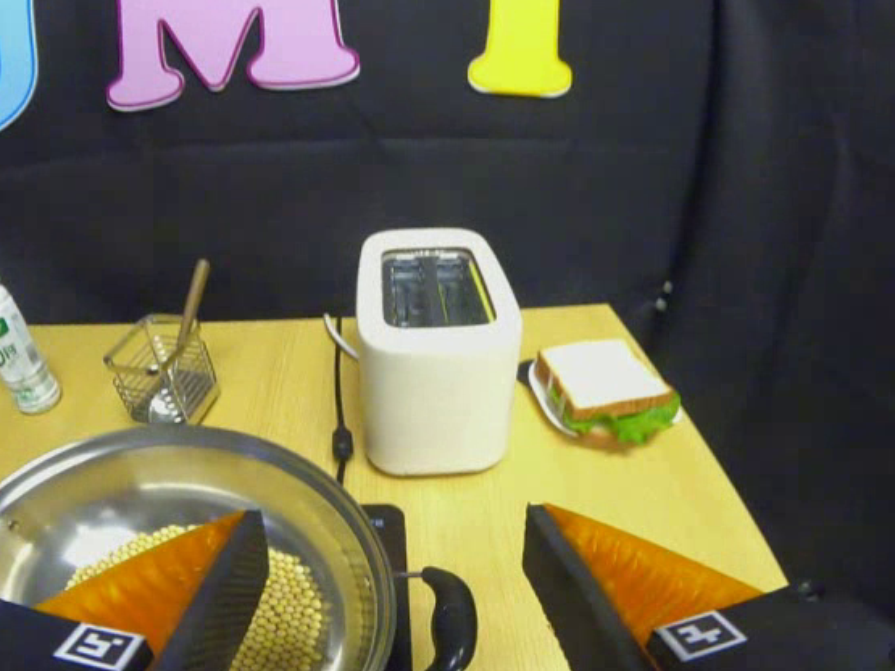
- Any idea how far the white toaster at x=436, y=354 is from the sandwich at x=603, y=386?
- Approximately 19.0 centimeters.
- Would the white toaster go between two walls 25 centimeters apart? Write 1 for yes and 0 for no.
- 1
- Tell me which of the white toaster and the sandwich sits nearer to the lens.
- Looks like the white toaster.
